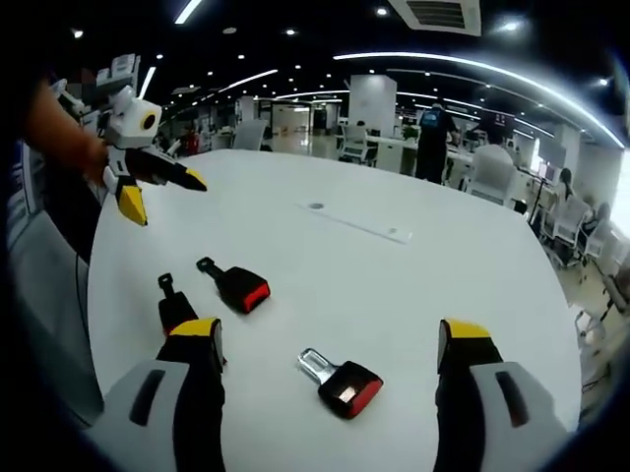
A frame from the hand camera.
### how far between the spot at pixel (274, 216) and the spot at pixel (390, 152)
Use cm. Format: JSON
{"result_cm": 286.4}

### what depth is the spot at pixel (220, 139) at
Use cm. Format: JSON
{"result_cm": 421.2}

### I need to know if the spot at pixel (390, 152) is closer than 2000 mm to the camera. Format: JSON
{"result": false}

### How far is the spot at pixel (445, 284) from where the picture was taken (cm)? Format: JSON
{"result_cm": 32.7}

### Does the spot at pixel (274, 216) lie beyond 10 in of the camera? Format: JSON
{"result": true}

